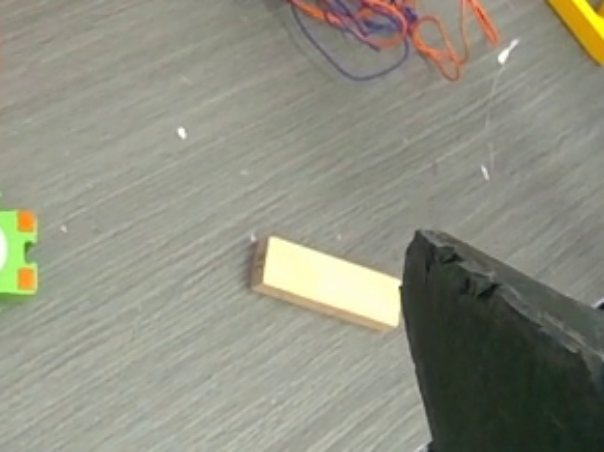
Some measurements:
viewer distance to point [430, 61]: 540 mm
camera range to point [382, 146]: 503 mm
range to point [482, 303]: 121 mm
